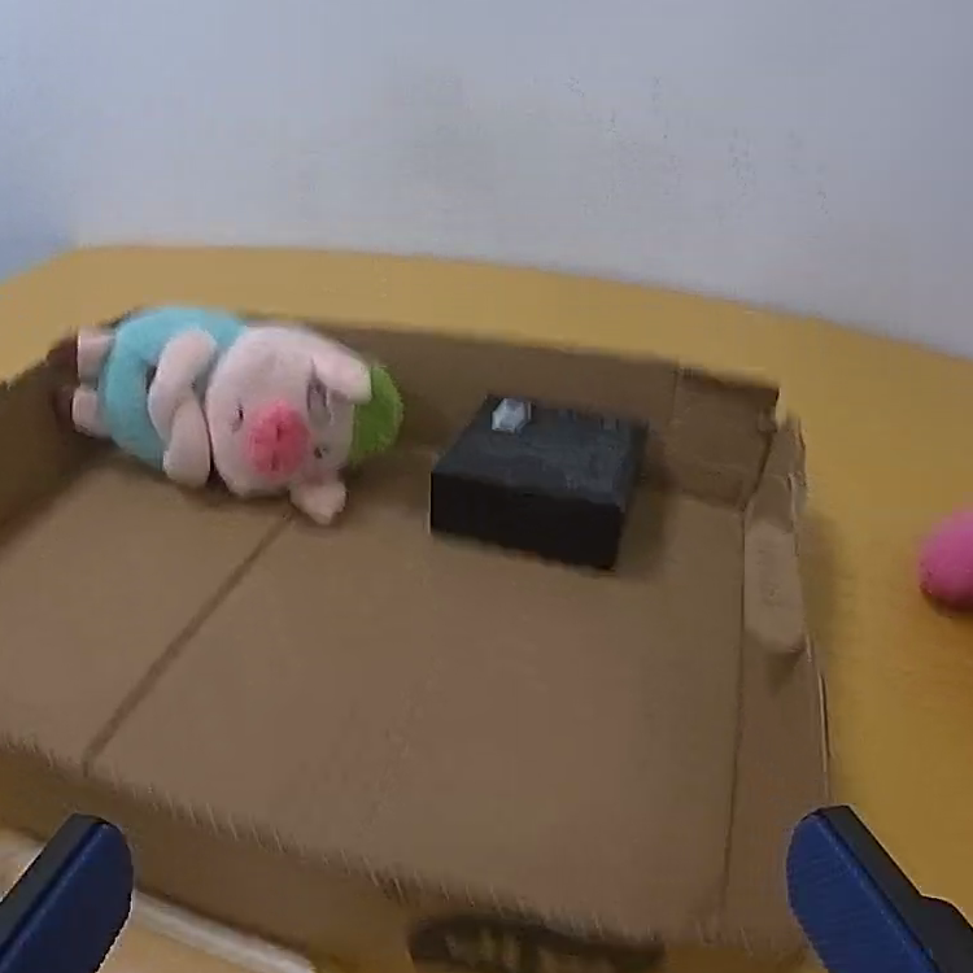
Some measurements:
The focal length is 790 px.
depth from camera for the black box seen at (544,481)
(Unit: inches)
14.7 inches
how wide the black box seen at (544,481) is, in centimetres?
9.7 centimetres
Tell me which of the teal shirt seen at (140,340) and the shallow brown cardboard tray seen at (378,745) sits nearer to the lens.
the shallow brown cardboard tray
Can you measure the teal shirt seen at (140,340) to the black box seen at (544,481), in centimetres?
23.7 centimetres
